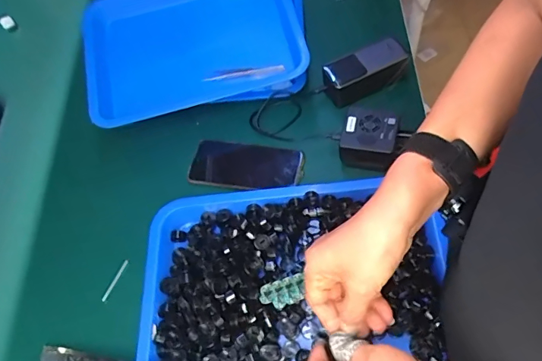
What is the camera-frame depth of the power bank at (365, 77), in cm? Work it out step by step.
Edge pixels: (325, 91), (408, 53)
Physical size across the line of sight ≈ 14.0 cm
Size in pixels = √((408 − 325)² + (91 − 53)²) = 91 px
Focal length ≈ 430 px
Distance = focal length × physical size / size in pixels = 430 × 14.0 / 91 = 66.2 cm
